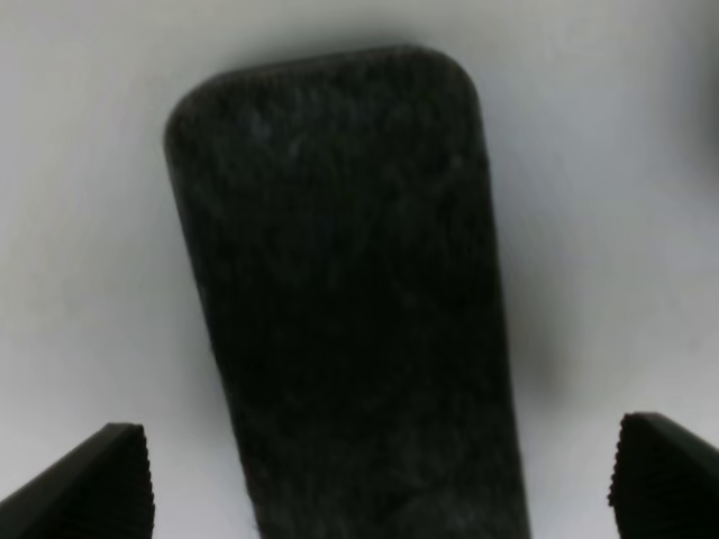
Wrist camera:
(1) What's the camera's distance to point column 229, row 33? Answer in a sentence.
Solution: Point column 229, row 33 has a depth from the camera of 12 cm.
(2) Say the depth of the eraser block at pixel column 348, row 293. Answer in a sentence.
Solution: The depth of the eraser block at pixel column 348, row 293 is 12 cm.
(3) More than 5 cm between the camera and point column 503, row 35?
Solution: Yes.
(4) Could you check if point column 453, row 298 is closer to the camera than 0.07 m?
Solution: No.
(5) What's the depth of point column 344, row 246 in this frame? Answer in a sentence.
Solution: Seen from the camera, point column 344, row 246 lies at a depth of 12 cm.
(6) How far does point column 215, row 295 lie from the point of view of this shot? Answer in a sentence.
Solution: From the viewpoint of this photo, point column 215, row 295 is 12 cm away.
